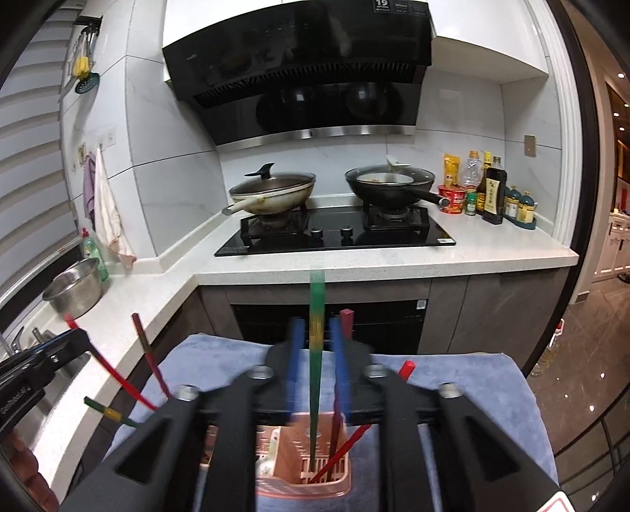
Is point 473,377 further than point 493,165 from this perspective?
No

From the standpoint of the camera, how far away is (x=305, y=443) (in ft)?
0.706

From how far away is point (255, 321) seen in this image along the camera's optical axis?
0.749 meters

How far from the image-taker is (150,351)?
191 millimetres

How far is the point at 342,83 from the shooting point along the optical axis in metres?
0.723

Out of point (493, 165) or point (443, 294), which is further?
point (493, 165)

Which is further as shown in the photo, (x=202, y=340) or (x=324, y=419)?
(x=202, y=340)

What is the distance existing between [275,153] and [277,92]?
1.043ft

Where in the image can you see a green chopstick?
(316, 366)

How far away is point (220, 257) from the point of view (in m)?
0.744

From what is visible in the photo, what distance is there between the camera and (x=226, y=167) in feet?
3.569

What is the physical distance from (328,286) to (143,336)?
19.68 inches

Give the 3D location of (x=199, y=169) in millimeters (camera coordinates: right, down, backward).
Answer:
(-500, -407, -900)

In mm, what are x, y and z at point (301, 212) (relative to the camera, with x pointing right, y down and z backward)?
(-59, -199, -915)

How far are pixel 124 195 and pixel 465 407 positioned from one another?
874 millimetres

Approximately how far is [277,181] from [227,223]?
0.400 metres

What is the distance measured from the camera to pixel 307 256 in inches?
27.02

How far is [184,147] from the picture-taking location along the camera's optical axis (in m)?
0.779
